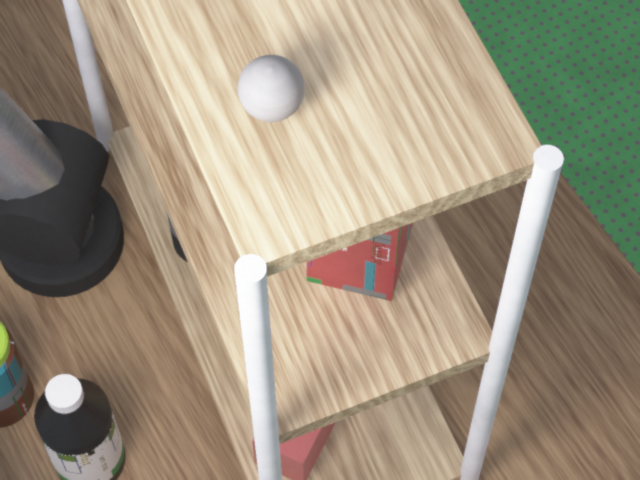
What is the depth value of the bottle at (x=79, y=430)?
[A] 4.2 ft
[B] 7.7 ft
A
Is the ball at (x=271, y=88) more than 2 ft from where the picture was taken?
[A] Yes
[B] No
A
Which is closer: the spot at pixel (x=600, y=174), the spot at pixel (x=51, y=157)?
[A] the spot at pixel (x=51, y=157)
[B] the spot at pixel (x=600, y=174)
A
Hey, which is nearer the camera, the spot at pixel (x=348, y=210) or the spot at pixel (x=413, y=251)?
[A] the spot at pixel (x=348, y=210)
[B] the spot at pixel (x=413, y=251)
A
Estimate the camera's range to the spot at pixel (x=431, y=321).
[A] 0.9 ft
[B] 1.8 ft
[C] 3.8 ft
C
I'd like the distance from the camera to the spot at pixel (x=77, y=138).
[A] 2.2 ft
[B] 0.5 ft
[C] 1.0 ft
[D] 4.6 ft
D
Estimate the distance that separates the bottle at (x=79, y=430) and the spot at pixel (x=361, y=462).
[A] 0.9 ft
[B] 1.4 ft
A
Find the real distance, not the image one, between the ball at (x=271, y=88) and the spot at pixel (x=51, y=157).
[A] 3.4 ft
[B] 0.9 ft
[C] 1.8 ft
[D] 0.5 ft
C
